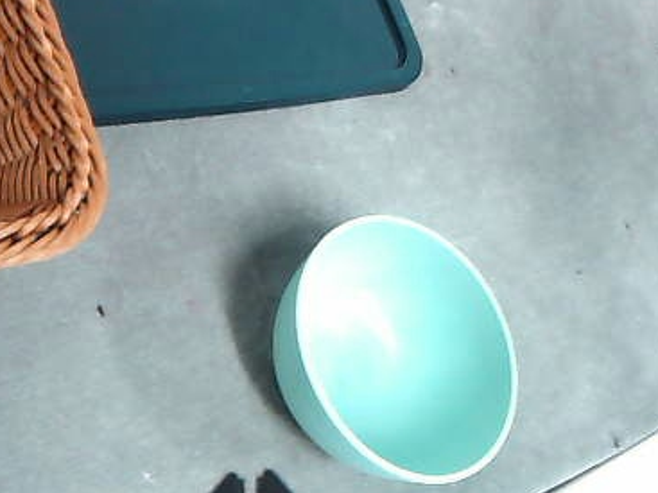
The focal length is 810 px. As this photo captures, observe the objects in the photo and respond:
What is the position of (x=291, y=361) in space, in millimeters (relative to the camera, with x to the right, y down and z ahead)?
(-16, 48, 340)

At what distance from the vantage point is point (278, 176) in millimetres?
427

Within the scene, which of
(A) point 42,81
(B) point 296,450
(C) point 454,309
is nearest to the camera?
(A) point 42,81

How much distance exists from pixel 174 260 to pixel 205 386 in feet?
0.20

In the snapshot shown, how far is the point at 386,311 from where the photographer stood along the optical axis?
0.43m

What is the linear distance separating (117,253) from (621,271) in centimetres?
36.1

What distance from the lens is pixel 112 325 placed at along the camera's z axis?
0.34m

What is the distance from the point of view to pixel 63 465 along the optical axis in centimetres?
30.5

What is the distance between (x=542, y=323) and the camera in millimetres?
504

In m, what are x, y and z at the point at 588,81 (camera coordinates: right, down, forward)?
(0.191, -0.121, 0.637)

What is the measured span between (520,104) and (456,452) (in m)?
0.29

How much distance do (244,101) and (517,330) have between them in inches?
8.20

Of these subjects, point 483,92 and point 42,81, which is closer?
point 42,81

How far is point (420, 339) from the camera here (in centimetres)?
42.2

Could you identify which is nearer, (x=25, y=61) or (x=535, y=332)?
(x=25, y=61)

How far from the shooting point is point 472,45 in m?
0.57

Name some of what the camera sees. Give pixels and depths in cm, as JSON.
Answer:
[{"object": "wicker basket", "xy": [6, 85], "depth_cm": 30.9}]

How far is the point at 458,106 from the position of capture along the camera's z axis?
535 mm
